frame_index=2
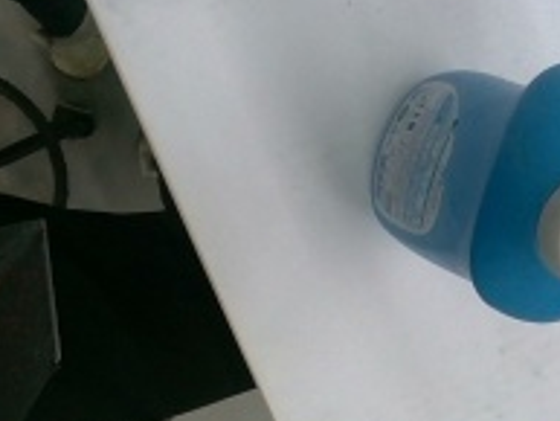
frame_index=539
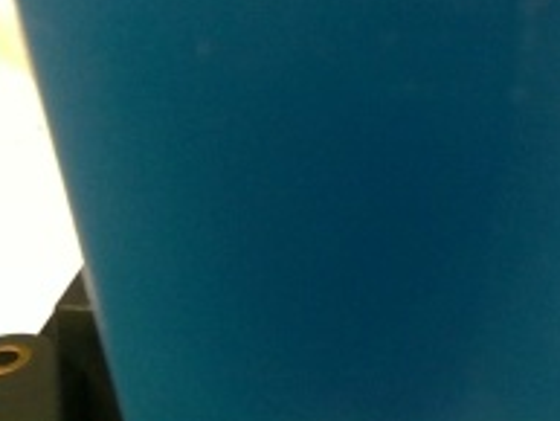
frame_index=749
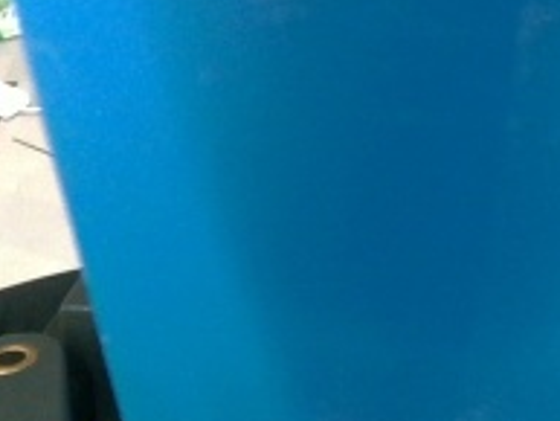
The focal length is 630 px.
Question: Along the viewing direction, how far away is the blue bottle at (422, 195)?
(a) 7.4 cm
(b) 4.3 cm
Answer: b

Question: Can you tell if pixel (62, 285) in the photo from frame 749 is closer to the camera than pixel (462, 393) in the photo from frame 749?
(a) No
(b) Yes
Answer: a

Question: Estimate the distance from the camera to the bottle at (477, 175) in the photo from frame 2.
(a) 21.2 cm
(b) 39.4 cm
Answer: a

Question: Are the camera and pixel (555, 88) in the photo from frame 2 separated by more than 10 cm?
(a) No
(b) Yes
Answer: b

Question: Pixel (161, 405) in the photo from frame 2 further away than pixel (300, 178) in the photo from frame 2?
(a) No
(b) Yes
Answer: b

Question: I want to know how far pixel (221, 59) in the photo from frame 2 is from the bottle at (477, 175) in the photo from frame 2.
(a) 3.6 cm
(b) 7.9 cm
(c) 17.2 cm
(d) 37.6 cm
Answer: c

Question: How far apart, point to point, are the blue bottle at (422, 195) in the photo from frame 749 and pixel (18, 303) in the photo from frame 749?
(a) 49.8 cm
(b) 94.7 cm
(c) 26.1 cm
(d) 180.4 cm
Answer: a

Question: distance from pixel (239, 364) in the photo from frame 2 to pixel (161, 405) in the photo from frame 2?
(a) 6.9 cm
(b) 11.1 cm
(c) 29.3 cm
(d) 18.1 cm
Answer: a

